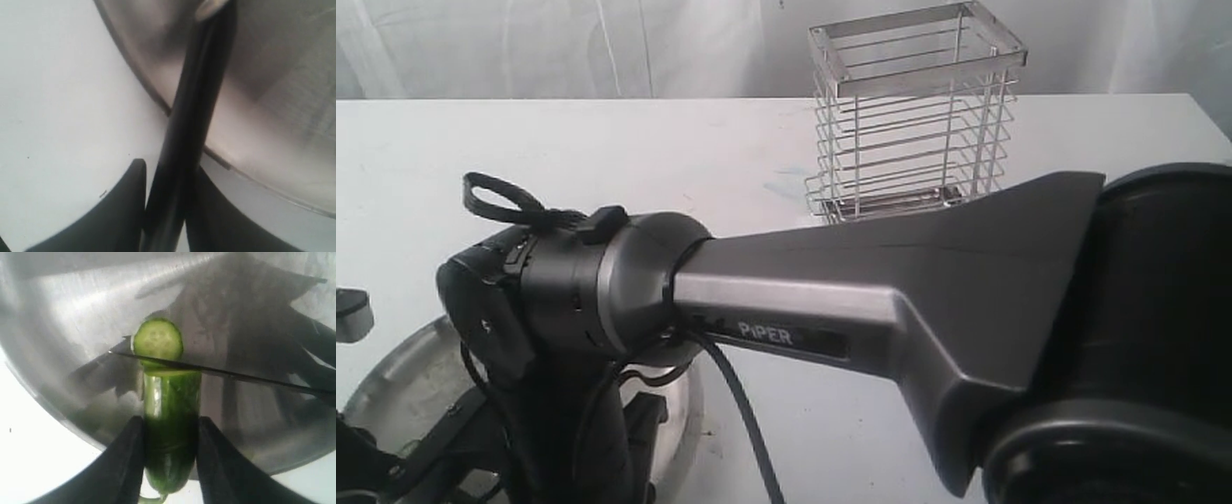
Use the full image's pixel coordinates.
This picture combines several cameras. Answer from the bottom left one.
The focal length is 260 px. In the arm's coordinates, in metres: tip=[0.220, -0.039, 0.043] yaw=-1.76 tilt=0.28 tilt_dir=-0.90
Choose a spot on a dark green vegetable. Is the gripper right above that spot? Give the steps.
Dark green vegetable: at (170, 431)
Spot straight below the gripper: (170, 435)
Offset right in the image: about -0.003 m
Offset up in the image: about 0.010 m
Image right, in the arm's axes = (cos(yaw), sin(yaw)) = (cos(-1.76), sin(-1.76)) = (-0.188, -0.982)
Image up, in the arm's axes = (-sin(yaw), cos(yaw)) = (0.982, -0.188)
Move = offset right * image right + offset up * image up = -0.003 * (-0.188, -0.982) + 0.010 * (0.982, -0.188) = (0.010, 0.001) m
Target = tip + move = (0.220, -0.039) + (0.010, 0.001) = (0.230, -0.038) m
Distance to move = sqrt(0.010^2 + 0.001^2) = 0.010 m
Lined up (within 0.02 m)? 0.010 < 0.02, so yes
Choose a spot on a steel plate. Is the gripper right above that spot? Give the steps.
Steel plate: at (63, 310)
Spot straight below the gripper: (170, 435)
Offset right in the image: about -0.049 m
Offset up in the image: about 0.057 m
Image right, in the arm's axes = (cos(yaw), sin(yaw)) = (cos(-1.76), sin(-1.76)) = (-0.188, -0.982)
Image up, in the arm's axes = (-sin(yaw), cos(yaw)) = (0.982, -0.188)
Move = offset right * image right + offset up * image up = -0.049 * (-0.188, -0.982) + 0.057 * (0.982, -0.188) = (0.065, 0.037) m
Target = tip + move = (0.220, -0.039) + (0.065, 0.037) = (0.285, -0.002) m
Distance to move = sqrt(0.065^2 + 0.037^2) = 0.075 m
Lined up (within 0.02 m)? 0.075 >= 0.02, so no
